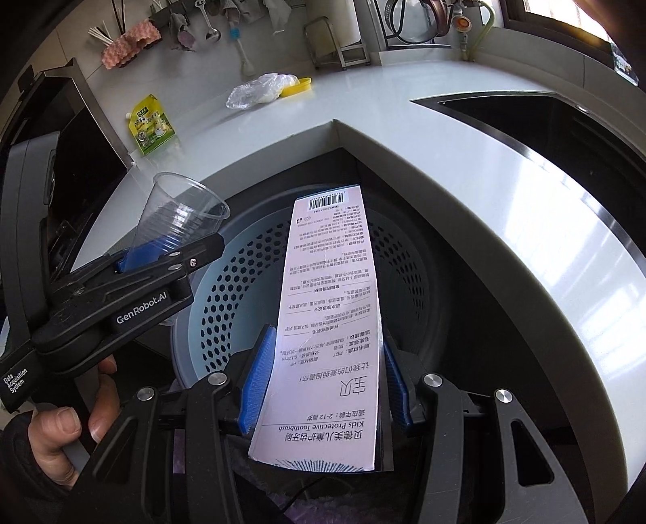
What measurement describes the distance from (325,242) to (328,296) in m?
0.040

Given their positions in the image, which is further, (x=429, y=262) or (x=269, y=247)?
(x=269, y=247)

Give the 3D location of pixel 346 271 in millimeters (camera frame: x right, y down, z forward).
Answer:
(12, -2, 134)

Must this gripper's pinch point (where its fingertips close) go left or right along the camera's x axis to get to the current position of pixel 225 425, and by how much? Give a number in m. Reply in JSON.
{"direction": "left", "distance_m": 0.031}

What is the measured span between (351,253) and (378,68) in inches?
20.95

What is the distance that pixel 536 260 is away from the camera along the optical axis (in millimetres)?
85

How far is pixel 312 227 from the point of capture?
165mm

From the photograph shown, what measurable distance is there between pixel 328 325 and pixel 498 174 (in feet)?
0.468

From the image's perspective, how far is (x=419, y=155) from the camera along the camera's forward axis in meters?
0.150

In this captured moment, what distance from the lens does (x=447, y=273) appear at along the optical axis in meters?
0.167

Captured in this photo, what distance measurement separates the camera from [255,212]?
279mm

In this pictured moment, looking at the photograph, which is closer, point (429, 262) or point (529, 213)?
point (529, 213)

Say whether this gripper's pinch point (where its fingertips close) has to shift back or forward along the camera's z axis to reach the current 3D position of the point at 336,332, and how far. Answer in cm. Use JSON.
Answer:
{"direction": "back", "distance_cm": 2.0}

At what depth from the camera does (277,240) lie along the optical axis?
0.317 meters

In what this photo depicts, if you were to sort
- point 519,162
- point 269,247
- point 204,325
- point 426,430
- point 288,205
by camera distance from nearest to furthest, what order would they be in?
point 426,430, point 519,162, point 204,325, point 288,205, point 269,247

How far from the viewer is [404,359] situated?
0.295ft

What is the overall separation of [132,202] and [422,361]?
0.427 m

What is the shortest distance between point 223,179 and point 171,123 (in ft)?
2.000

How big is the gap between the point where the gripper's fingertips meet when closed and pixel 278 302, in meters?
0.257

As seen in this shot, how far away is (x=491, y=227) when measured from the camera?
0.335ft

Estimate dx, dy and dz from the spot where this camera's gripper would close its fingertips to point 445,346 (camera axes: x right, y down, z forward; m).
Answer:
(0.079, 0.011, 0.017)

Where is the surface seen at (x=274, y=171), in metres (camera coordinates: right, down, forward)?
(-0.055, -0.114, 0.253)

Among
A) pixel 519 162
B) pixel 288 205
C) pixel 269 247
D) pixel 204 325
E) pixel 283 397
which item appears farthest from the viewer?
pixel 269 247

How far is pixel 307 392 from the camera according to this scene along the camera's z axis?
0.299ft

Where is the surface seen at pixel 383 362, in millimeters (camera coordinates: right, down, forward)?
(23, 35, 92)

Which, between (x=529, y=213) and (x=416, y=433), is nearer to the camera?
(x=416, y=433)

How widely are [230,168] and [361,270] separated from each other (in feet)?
0.621
